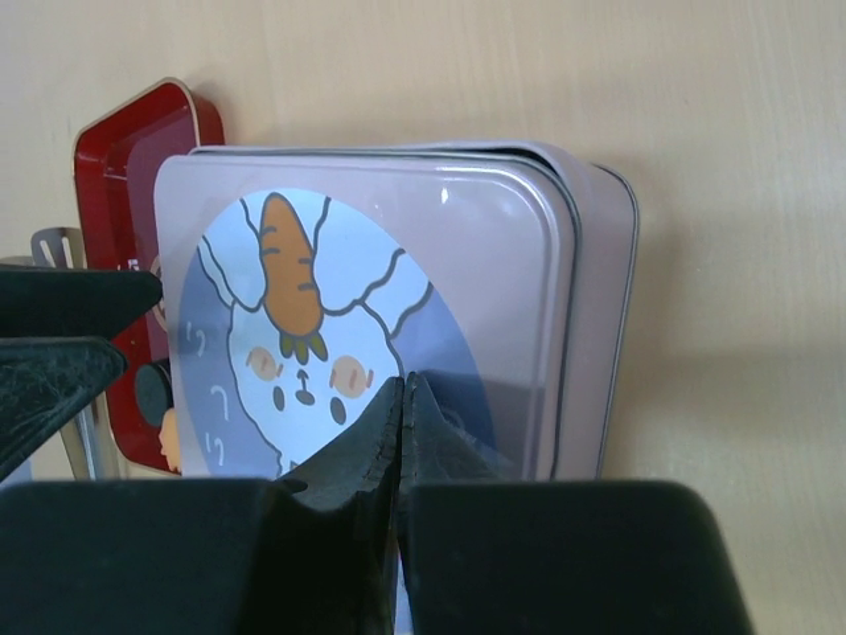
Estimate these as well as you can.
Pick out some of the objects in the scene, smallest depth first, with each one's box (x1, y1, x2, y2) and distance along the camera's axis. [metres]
1. lavender metal tin box: [155, 143, 637, 479], 0.170 m
2. black round object: [135, 360, 173, 427], 0.346 m
3. red tray: [74, 78, 223, 471], 0.363 m

